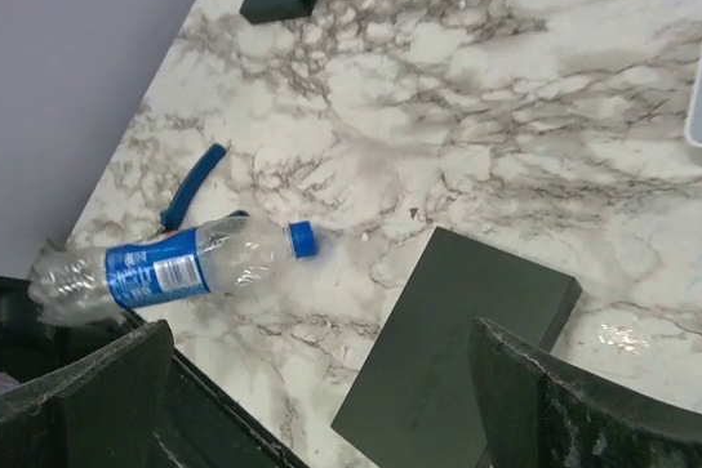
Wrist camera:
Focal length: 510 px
Operator: If the black slab at pixel (x=408, y=413) and the bottle at pixel (x=84, y=286) swapped places, which way would the black slab at pixel (x=408, y=413) have to move across the image, right or left?
Robot: left
Operator: If the photo is rotated 180 degrees, on which side of the bottle at pixel (x=84, y=286) does the black slab at pixel (x=408, y=413) appear, right or left?
Robot: left
Operator: If you pan a magnifier upward starting at the photo's bottom edge, which of the bottle at pixel (x=84, y=286) or the black slab at pixel (x=408, y=413) does it pass over first?
Robot: the black slab
